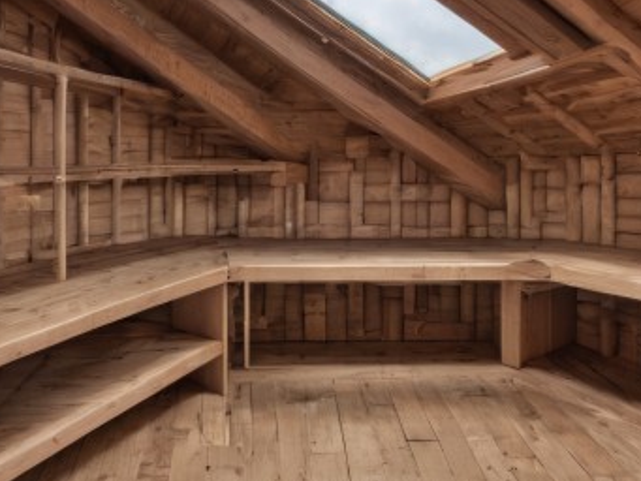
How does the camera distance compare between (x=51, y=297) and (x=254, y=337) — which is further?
(x=254, y=337)

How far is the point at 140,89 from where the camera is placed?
3.60 meters

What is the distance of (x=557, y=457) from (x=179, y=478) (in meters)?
1.75

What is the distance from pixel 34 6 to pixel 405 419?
10.4 feet

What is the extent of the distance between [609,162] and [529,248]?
2.61 ft

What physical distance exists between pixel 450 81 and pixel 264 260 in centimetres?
164

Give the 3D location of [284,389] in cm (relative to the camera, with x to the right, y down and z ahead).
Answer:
(-23, 92, 361)

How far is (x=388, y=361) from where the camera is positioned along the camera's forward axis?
166 inches

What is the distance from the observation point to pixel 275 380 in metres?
3.75

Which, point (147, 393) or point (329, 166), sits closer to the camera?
point (147, 393)

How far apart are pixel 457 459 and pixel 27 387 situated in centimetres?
208

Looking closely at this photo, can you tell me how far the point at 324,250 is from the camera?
4.17 metres

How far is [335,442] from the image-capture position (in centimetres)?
292

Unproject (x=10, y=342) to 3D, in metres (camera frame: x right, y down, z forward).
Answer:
(-1.13, 0.37, 2.05)

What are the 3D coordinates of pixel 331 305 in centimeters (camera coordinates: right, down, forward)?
(8, 54, 486)

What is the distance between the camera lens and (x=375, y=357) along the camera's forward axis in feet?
14.3

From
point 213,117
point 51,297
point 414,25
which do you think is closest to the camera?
point 51,297

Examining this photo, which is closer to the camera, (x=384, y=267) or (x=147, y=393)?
(x=147, y=393)

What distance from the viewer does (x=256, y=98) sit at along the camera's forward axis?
13.5ft

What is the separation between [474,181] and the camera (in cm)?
445

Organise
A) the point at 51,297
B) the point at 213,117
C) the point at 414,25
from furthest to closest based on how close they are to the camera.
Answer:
the point at 213,117, the point at 414,25, the point at 51,297

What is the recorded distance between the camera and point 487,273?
3.65 m

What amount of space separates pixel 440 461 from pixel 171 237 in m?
2.66
